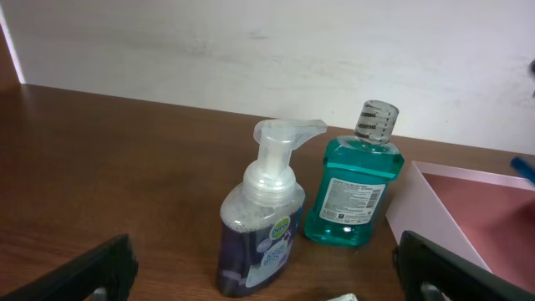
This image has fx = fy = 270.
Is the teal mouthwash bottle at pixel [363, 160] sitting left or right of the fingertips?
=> right
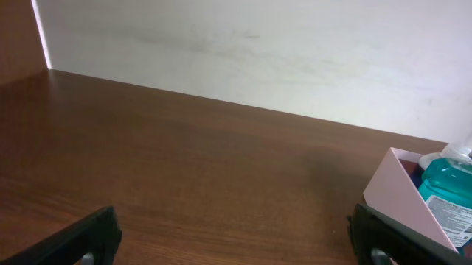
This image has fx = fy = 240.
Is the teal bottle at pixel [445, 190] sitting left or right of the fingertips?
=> right
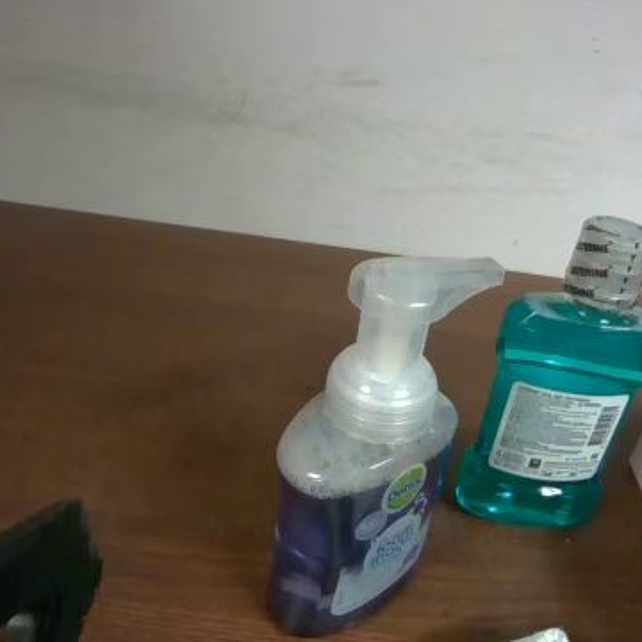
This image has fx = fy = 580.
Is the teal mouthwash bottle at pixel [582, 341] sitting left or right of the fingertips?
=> right
